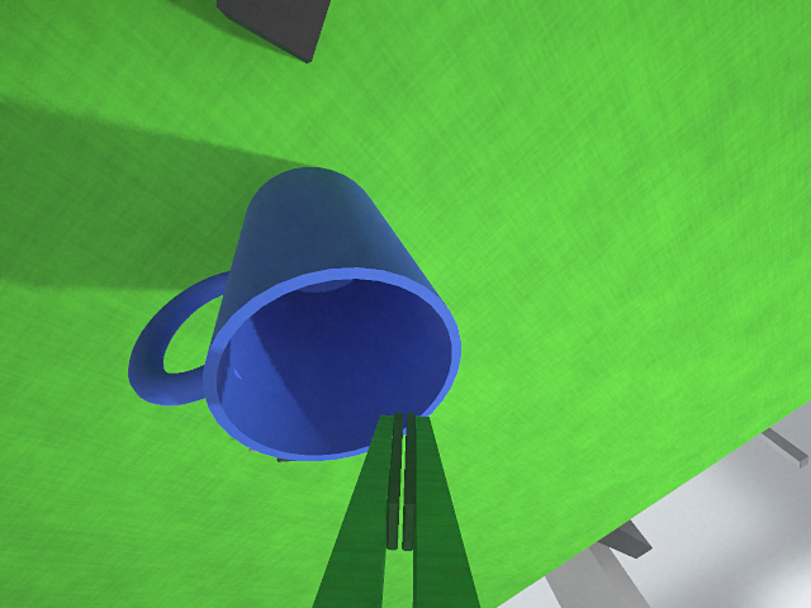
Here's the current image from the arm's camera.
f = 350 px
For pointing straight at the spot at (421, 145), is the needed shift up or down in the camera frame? Up.
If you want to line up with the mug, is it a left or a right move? Left.
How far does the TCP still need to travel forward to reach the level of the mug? 0.076 meters.
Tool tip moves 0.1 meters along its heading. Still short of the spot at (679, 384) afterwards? Yes.
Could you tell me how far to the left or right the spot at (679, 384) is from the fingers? Right: 0.305 meters.
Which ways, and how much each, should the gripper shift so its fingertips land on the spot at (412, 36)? Right: 0.000 meters, then up: 0.117 meters, then forward: 0.115 meters.
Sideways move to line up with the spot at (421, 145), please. Right: 0.005 meters.
